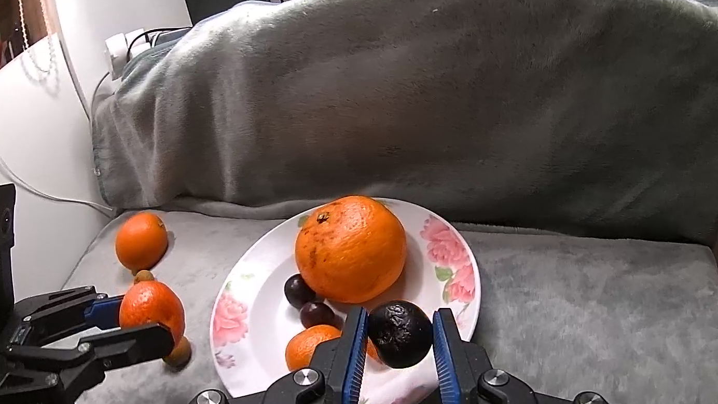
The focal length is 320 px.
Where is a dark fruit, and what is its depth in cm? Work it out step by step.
Pixel: (398, 325)
Endpoints: (385, 303), (417, 363)
Apparent size = √((417 − 385)² + (363 − 303)²) = 68 px
Actual size ≈ 2.6 cm
Depth = focal length × actual size ÷ apparent size = 320 × 2.6 ÷ 68 = 12.2 cm
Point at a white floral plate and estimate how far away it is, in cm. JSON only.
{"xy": [254, 321], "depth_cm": 20.2}
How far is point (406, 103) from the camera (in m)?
0.202
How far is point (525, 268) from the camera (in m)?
0.211
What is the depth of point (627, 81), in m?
0.140
